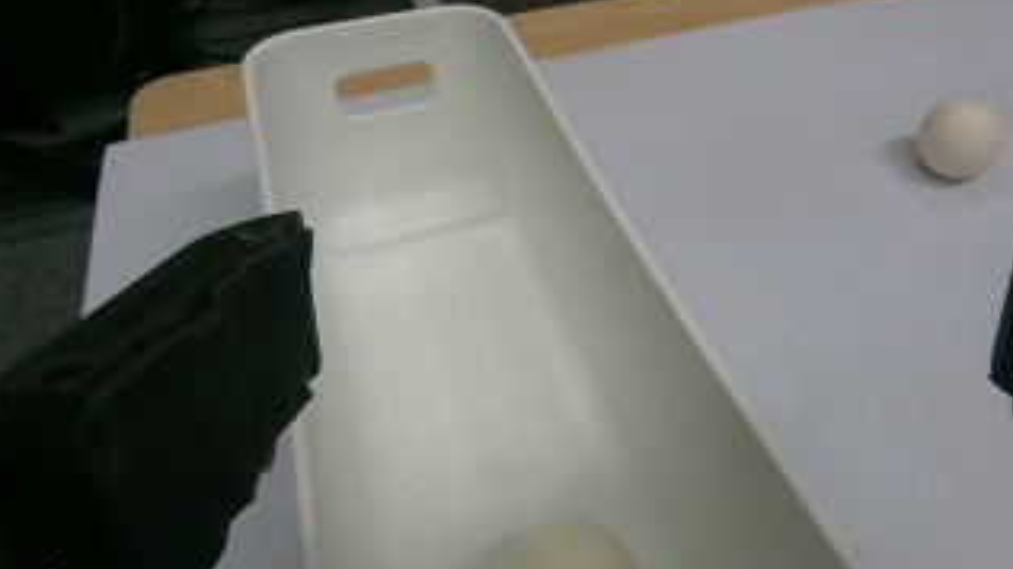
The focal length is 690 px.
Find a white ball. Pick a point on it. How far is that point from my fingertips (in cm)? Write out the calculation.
Where the fingertips would meet: pixel (654, 258), depth ≈ 11.2 cm
White ball: pixel (960, 139), depth ≈ 33.5 cm
Forward = object depth - fingertip depth = 33.5 - 11.2 = 22.3 cm
Right of the fingertips ≈ 17.0 cm
Down from the fingertips ≈ -4.5 cm
Total distance = √(forward² + right² + down²) = √(22.3² + 17.0² + (-4.5)²) = 28.4 cm
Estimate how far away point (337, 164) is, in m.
0.303
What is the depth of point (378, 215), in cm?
32.0
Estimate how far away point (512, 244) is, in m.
0.313
